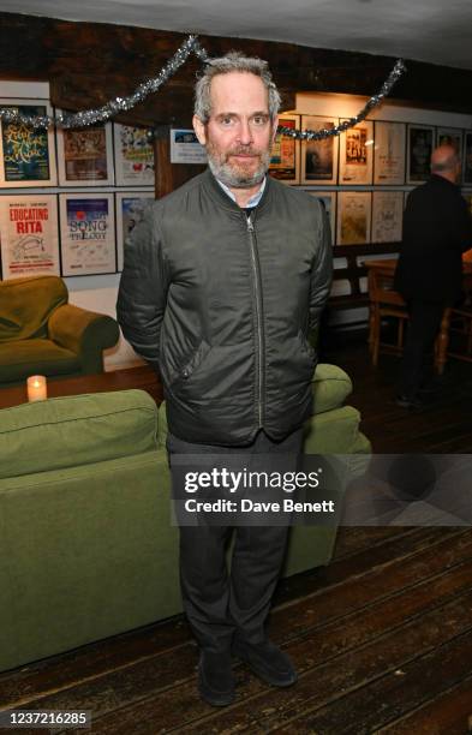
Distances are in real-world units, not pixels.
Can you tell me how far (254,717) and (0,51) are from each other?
4398mm

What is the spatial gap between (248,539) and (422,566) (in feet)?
3.83

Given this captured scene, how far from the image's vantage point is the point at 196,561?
2.19m

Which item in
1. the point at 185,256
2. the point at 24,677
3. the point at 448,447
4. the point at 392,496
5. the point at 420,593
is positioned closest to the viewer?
the point at 185,256

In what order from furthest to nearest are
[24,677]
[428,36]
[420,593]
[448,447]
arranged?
1. [428,36]
2. [448,447]
3. [420,593]
4. [24,677]

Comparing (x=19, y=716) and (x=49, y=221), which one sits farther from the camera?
(x=49, y=221)

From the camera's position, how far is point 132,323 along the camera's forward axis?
7.10 feet

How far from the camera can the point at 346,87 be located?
21.1 feet

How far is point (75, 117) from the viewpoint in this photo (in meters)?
5.15

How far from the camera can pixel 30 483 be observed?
216 cm

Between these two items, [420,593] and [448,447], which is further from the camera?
[448,447]

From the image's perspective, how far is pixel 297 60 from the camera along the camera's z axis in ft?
19.7

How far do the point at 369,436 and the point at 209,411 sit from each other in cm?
286

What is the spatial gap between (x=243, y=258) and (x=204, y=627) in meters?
1.15

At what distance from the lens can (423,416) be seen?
514 centimetres

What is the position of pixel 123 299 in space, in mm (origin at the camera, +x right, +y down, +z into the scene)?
(-343, -206, 2186)

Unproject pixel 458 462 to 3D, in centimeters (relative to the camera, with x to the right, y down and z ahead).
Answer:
(133, 57, 429)

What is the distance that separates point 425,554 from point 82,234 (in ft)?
13.9

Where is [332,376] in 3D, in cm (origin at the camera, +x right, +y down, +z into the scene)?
(36, 3, 271)

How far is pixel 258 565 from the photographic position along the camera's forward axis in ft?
7.38

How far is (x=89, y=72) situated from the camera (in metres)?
5.10

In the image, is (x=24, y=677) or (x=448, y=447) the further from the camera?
(x=448, y=447)

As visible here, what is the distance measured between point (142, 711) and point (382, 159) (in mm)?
6792
